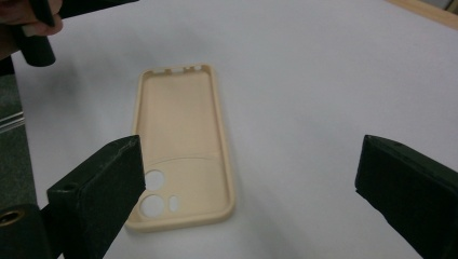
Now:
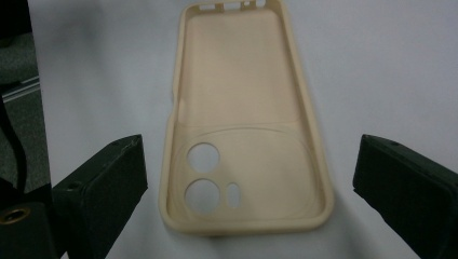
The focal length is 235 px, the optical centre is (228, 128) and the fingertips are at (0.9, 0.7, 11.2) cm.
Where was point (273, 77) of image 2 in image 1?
[204, 120]
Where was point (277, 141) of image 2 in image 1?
[204, 165]
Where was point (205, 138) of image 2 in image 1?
[155, 166]
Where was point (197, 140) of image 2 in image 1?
[149, 168]
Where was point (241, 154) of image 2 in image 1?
[180, 176]
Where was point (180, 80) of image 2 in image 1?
[138, 125]
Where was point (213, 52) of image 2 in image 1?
[162, 104]
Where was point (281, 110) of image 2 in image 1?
[207, 144]
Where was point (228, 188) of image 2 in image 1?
[170, 199]
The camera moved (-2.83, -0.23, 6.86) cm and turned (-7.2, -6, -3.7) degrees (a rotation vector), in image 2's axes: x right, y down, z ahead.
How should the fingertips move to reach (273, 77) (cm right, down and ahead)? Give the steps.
Match in image 1: (204, 120)
Lens distortion: small
With the camera's turn undone = (204, 120) rotated by (7.2, 6, 3.7) degrees = (230, 90)
Shift in x = 230 - 273 = -43 px
Pixels from centre = 230 - 228 = 2 px
Depth = (focal length * move right - pixels from centre * move ahead) / shift = (235 * (-2.83) - 2 * 6.86) / (-43) = (-665.05 - 13.72) / (-43) = -678.77 / (-43) = 15.8 cm
Right of the camera = (x - centre x) * depth / focal length = (273 - 228) * 15.8 / 235 = 3.0 cm
Down from the camera = (y - centre y) * depth / focal length = (77 - 128) * 15.8 / 235 = -3.4 cm
From the fingertips = (right, down, depth) - fingertips = (3.0, -3.4, 15.8) - (0.9, 0.7, 11.2) = (2.1, -4.1, 4.6) cm
Would the fingertips close on that exact spot? no
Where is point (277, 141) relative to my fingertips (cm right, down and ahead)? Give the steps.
Match in image 1: (204, 165)
Lens distortion: small
With the camera's turn undone = (204, 165) rotated by (7.2, 6, 3.7) degrees = (227, 134)
Shift in x = 227 - 277 = -50 px
Pixels from centre = 227 - 228 = -1 px
Depth = (focal length * move right - pixels from centre * move ahead) / shift = (235 * (-2.83) - (-1) * 6.86) / (-50) = (-665.05 - (-6.86)) / (-50) = -658.19 / (-50) = 13.2 cm
Right of the camera = (x - centre x) * depth / focal length = (277 - 228) * 13.2 / 235 = 2.8 cm
Down from the camera = (y - centre y) * depth / focal length = (141 - 128) * 13.2 / 235 = 0.7 cm
From the fingertips = (right, down, depth) - fingertips = (2.8, 0.7, 13.2) - (0.9, 0.7, 11.2) = (1.9, 0.0, 2.0) cm
Would the fingertips close on that exact spot? no
